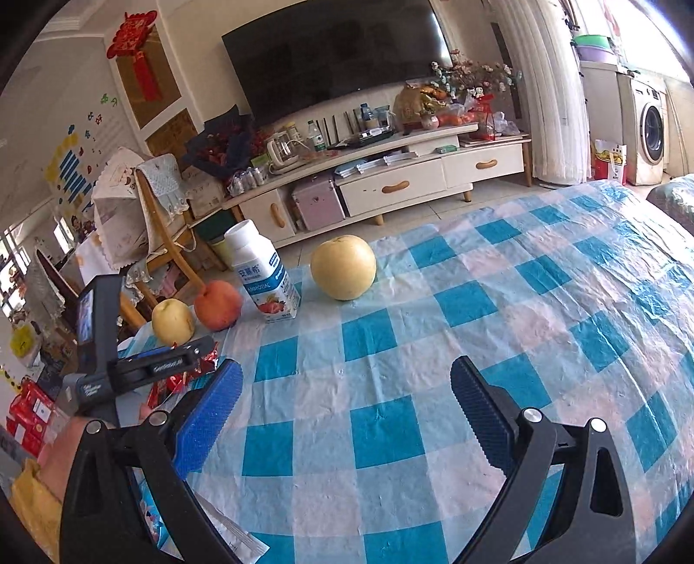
What distance separates the surface at <495, 156> from the camera? In m, please. Answer in a sentence. -> The range from the camera to the surface at <495, 156> is 1.20 m.
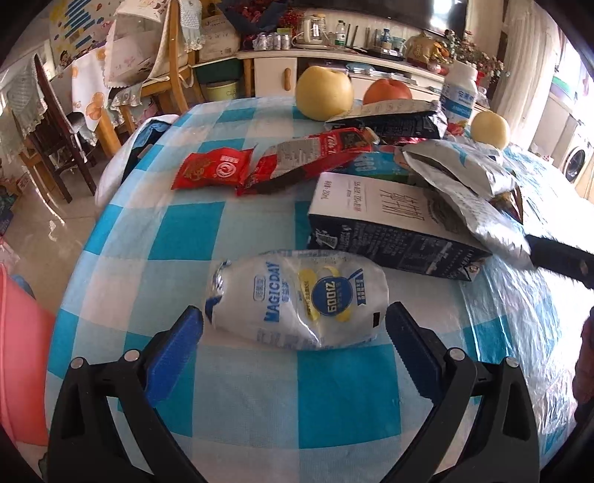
What distance separates the surface at <170, 320> from the camera? In m, please. Answer in a sentence. -> The range from the camera to the surface at <170, 320> is 0.12 m.
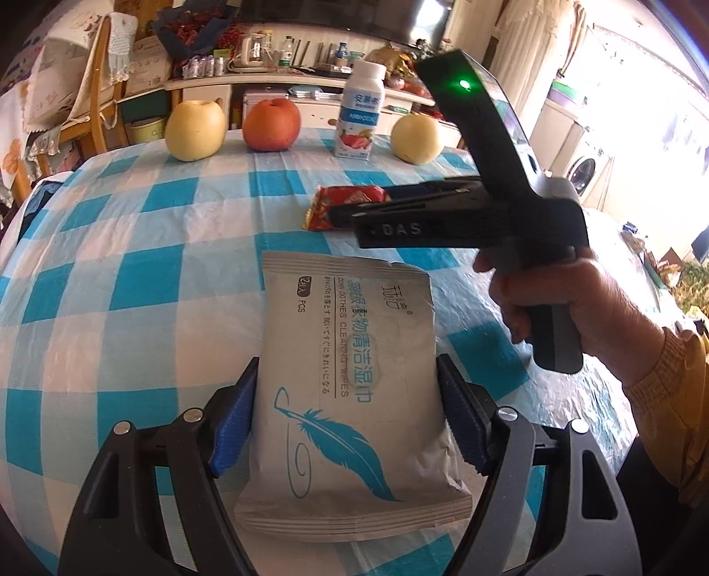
What distance separates the surface at <182, 272> from the camera? In m, please. Answer in a sentence. -> The range from the camera to the surface at <182, 272> is 0.16 m.
